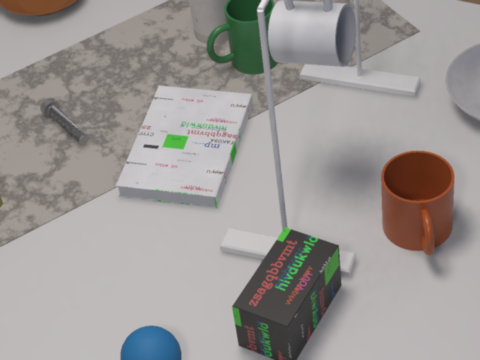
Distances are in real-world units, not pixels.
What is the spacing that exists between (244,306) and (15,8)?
0.731 meters

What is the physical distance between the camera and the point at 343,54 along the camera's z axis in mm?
1384

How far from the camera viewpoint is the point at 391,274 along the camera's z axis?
4.641 ft

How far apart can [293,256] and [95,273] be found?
0.258 m

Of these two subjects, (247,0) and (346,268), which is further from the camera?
(247,0)

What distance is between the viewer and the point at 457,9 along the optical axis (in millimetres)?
1738

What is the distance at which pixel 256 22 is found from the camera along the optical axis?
1.618 meters

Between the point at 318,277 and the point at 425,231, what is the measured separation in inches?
5.44

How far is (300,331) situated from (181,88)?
0.453 meters

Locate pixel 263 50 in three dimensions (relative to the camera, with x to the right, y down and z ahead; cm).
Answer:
(2.4, -12.9, 121.9)

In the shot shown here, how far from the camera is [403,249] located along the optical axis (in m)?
1.439

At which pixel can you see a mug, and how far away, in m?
[243,36], 1.635 m

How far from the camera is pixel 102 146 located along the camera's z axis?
161.1 centimetres

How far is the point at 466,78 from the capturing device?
1615 mm

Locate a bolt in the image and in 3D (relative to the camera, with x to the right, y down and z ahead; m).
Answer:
(63, 120), at (-0.236, -0.080, 1.627)

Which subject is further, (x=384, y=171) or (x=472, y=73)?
(x=472, y=73)

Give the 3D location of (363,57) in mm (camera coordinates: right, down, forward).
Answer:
(170, -169, 1683)

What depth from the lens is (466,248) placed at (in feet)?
4.691

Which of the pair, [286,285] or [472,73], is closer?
[286,285]
